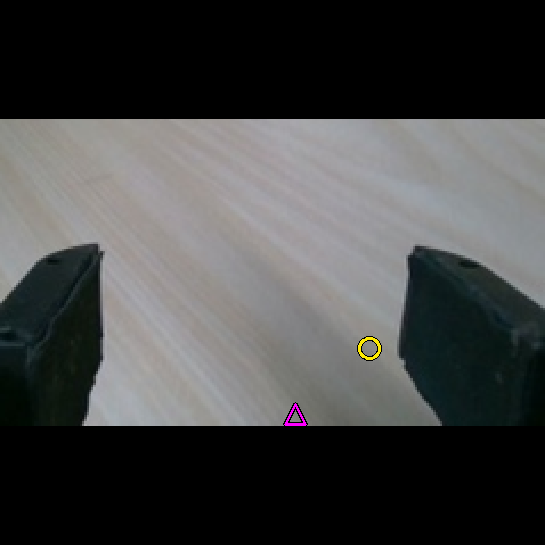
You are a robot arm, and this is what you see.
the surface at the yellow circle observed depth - 6.3 inches.
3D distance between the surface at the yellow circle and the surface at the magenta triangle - 1.1 inches.
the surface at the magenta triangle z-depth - 6.2 inches.
